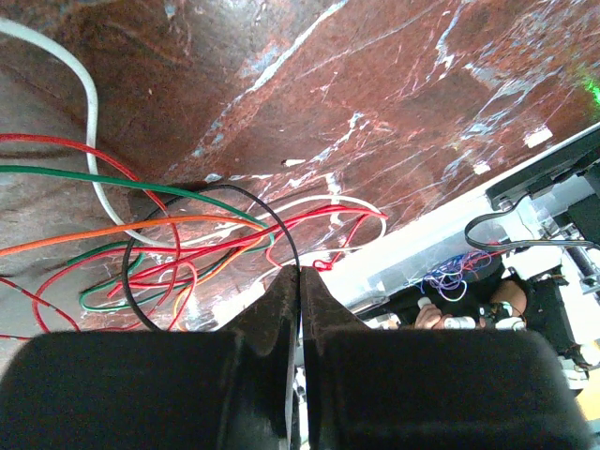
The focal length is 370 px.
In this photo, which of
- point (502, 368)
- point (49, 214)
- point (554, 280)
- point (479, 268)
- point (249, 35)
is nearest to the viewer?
point (502, 368)

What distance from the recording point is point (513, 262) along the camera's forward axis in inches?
35.73

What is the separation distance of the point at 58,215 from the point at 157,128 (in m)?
0.048

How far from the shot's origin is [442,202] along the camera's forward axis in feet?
0.931

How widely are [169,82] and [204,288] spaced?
7.19 inches

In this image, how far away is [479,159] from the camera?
225 mm

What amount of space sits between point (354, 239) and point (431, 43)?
18.7 cm

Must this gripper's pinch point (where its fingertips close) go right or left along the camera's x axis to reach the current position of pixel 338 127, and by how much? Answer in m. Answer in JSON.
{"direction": "right", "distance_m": 0.019}

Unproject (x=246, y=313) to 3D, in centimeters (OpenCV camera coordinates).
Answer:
(-1.4, 2.2, 9.2)

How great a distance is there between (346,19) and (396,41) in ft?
0.068

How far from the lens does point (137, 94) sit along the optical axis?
8.4 centimetres

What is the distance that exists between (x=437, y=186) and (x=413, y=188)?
0.023m

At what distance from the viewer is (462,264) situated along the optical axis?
2.098ft

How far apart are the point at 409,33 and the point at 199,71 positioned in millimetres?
58

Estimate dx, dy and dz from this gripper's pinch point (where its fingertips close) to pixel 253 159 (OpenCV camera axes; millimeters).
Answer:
(-11, -42, -20)

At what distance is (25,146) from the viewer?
8.6cm

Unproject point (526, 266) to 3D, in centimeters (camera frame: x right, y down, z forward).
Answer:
(55.6, 9.7, 90.6)

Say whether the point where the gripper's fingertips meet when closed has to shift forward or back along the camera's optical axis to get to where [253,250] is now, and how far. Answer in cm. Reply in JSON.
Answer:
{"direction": "forward", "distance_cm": 6.8}

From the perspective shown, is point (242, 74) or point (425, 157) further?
point (425, 157)

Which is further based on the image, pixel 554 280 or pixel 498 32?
pixel 554 280

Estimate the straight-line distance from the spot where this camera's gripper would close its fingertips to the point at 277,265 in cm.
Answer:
11.7

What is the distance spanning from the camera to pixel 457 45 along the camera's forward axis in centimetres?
11.4

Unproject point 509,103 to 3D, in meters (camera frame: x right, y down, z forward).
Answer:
(0.095, -0.057, 0.167)

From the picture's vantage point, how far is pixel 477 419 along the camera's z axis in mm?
29

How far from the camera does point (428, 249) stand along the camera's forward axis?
45.7 centimetres

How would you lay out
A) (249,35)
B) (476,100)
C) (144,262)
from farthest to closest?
(144,262) > (476,100) > (249,35)
